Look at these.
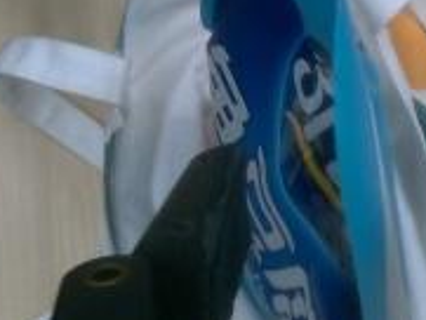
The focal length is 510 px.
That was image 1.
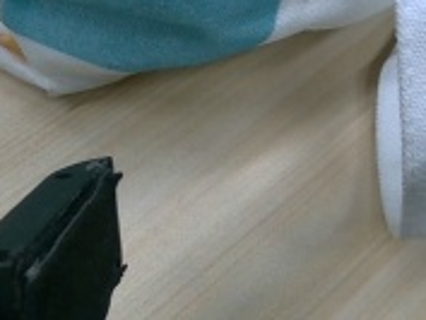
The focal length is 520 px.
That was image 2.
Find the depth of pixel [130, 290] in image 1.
The camera is 6.7 cm from pixel [130, 290] in image 1.
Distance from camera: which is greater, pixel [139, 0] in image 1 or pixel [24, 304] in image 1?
It would be pixel [24, 304] in image 1.
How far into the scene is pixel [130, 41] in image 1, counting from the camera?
Around 27.8 cm.
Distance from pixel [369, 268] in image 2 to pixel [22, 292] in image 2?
The distance is about 11.9 cm.
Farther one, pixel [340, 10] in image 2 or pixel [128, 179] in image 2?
Pixel [128, 179] in image 2 is the farther one.
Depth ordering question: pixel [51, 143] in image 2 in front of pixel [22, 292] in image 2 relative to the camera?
no
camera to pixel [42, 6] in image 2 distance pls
15.1 cm from the camera.
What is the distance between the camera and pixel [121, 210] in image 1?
Its depth is about 28.8 cm.
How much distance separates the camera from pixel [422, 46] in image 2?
10.6 cm from the camera.
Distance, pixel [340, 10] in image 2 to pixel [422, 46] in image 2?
Approximately 4.8 cm.
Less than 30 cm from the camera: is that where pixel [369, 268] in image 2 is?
yes
